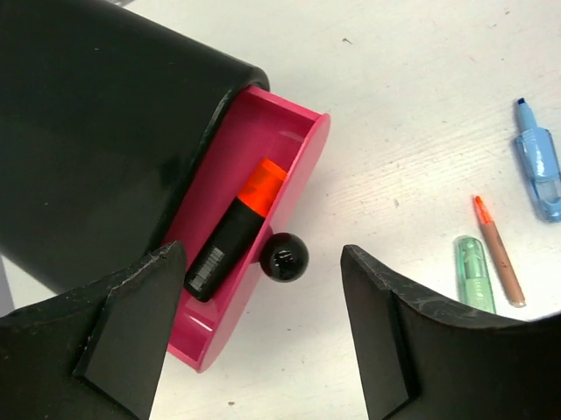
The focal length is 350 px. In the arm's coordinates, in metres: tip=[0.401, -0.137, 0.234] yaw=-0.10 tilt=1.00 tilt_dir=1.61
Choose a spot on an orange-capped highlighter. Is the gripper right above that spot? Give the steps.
Orange-capped highlighter: at (232, 236)
Where the gripper would land: (285, 250)
Error right in the picture ≈ -0.034 m
Error up in the picture ≈ 0.009 m
Picture right, in the arm's axes = (cos(yaw), sin(yaw)) = (cos(-0.10), sin(-0.10)) = (0.995, -0.100)
Picture up, in the arm's axes = (-sin(yaw), cos(yaw)) = (0.100, 0.995)
Move = error right * picture right + error up * picture up = -0.034 * (0.995, -0.100) + 0.009 * (0.100, 0.995) = (-0.033, 0.012) m
New position = tip + move = (0.401, -0.137) + (-0.033, 0.012) = (0.368, -0.125) m
Length of the move = sqrt((-0.033)^2 + 0.012^2) = 0.035 m
Lined up (within 0.02 m)? 0.035 >= 0.02, so no
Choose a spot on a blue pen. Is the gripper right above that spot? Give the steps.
Blue pen: at (535, 142)
Where the gripper would land: (285, 250)
Error right in the picture ≈ 0.202 m
Error up in the picture ≈ 0.098 m
Picture right, in the arm's axes = (cos(yaw), sin(yaw)) = (cos(-0.10), sin(-0.10)) = (0.995, -0.100)
Picture up, in the arm's axes = (-sin(yaw), cos(yaw)) = (0.100, 0.995)
Move = error right * picture right + error up * picture up = 0.202 * (0.995, -0.100) + 0.098 * (0.100, 0.995) = (0.211, 0.077) m
New position = tip + move = (0.401, -0.137) + (0.211, 0.077) = (0.612, -0.060) m
Length of the move = sqrt(0.211^2 + 0.077^2) = 0.225 m
Lined up (within 0.02 m)? 0.225 >= 0.02, so no
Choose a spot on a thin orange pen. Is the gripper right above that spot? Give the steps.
Thin orange pen: at (513, 290)
Where the gripper would land: (285, 250)
Error right in the picture ≈ 0.183 m
Error up in the picture ≈ -0.036 m
Picture right, in the arm's axes = (cos(yaw), sin(yaw)) = (cos(-0.10), sin(-0.10)) = (0.995, -0.100)
Picture up, in the arm's axes = (-sin(yaw), cos(yaw)) = (0.100, 0.995)
Move = error right * picture right + error up * picture up = 0.183 * (0.995, -0.100) + (-0.036) * (0.100, 0.995) = (0.178, -0.054) m
New position = tip + move = (0.401, -0.137) + (0.178, -0.054) = (0.579, -0.191) m
Length of the move = sqrt(0.178^2 + (-0.054)^2) = 0.186 m
Lined up (within 0.02 m)? 0.186 >= 0.02, so no
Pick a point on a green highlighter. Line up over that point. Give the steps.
Green highlighter: at (476, 292)
Where the gripper would land: (285, 250)
Error right in the picture ≈ 0.151 m
Error up in the picture ≈ -0.038 m
Picture right, in the arm's axes = (cos(yaw), sin(yaw)) = (cos(-0.10), sin(-0.10)) = (0.995, -0.100)
Picture up, in the arm's axes = (-sin(yaw), cos(yaw)) = (0.100, 0.995)
Move = error right * picture right + error up * picture up = 0.151 * (0.995, -0.100) + (-0.038) * (0.100, 0.995) = (0.146, -0.053) m
New position = tip + move = (0.401, -0.137) + (0.146, -0.053) = (0.547, -0.190) m
Length of the move = sqrt(0.146^2 + (-0.053)^2) = 0.155 m
Lined up before the move (within 0.02 m)? 0.155 >= 0.02, so no
